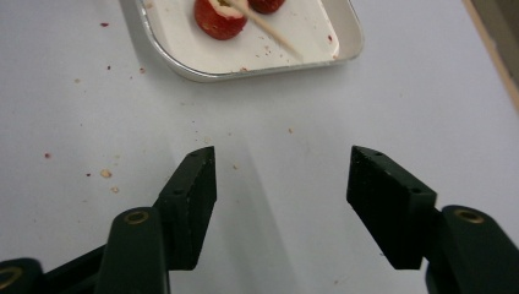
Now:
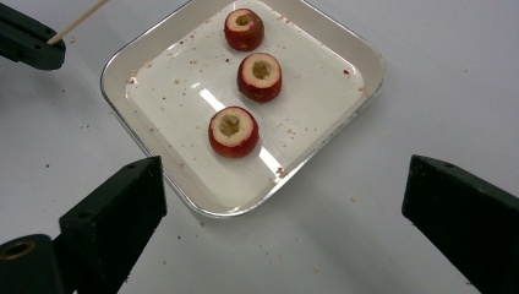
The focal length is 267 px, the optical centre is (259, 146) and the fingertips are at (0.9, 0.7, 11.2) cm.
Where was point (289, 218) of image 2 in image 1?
[231, 114]
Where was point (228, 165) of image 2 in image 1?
[198, 37]
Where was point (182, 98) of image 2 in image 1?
out of view
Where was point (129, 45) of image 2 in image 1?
out of view
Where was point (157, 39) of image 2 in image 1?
out of view
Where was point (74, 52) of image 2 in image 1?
out of view
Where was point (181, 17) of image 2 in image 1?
out of view
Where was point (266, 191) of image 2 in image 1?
[226, 76]
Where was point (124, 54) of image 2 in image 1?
out of view
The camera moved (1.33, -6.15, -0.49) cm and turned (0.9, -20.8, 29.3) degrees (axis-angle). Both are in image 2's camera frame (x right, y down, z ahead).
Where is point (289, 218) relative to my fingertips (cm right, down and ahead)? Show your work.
Same point in image 1: (231, 114)
Lens distortion: small
With the camera's turn undone = (231, 114) rotated by (-0.9, 20.8, -29.3) degrees = (314, 111)
Parallax in y = 111 − 218 = -107 px
Pixels from centre = 111 − 146 = -35 px
Depth = (focal length × move down − pixels from centre × move ahead) ÷ parallax = (267 × (-6.15) − (-35) × (-0.49)) ÷ (-107) = (-1642.05 − 17.15) ÷ (-107) = -1659.2 ÷ (-107) = 15.5 cm
Right of the camera = (x − centre x) × depth ÷ focal length = (289 − 259) × 15.5 ÷ 267 = 1.7 cm
Down from the camera = (y − centre y) × depth ÷ focal length = (218 − 146) × 15.5 ÷ 267 = 4.2 cm
From the fingertips = (right, down, depth) − fingertips = (1.7, 4.2, 15.5) − (0.9, 0.7, 11.2) = (0.8, 3.5, 4.3) cm
Between the fingers? no
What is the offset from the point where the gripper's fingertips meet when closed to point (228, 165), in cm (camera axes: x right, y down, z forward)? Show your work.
Same point in image 1: (198, 37)
Lens distortion: small
With the camera's turn undone = (198, 37) rotated by (-0.9, 20.8, -29.3) degrees = (250, 65)
Parallax in y = 65 − 165 = -100 px
Pixels from centre = 65 − 146 = -81 px
Depth = (focal length × move down − pixels from centre × move ahead) ÷ parallax = (267 × (-6.15) − (-81) × (-0.49)) ÷ (-100) = (-1642.05 − 39.69) ÷ (-100) = -1681.74 ÷ (-100) = 16.8 cm
Right of the camera = (x − centre x) × depth ÷ focal length = (228 − 259) × 16.8 ÷ 267 = -2.0 cm
Down from the camera = (y − centre y) × depth ÷ focal length = (165 − 146) × 16.8 ÷ 267 = 1.2 cm
From the fingertips = (right, down, depth) − fingertips = (-2.0, 1.2, 16.8) − (0.9, 0.7, 11.2) = (-2.9, 0.5, 5.6) cm
Between the fingers? no
